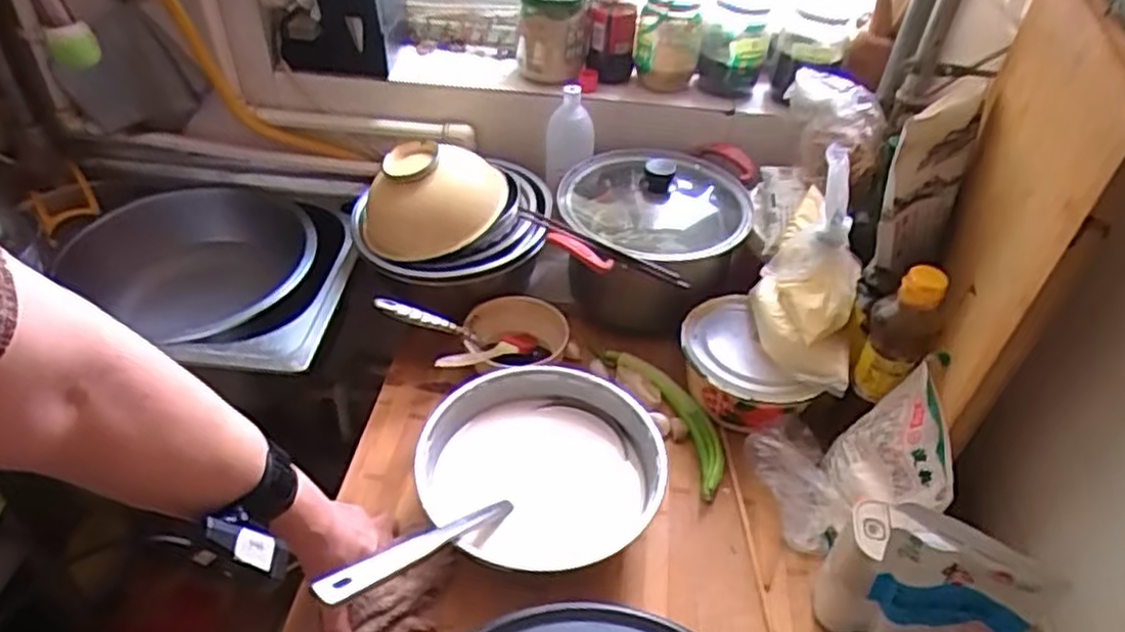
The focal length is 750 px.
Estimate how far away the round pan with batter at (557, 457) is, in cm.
71.9
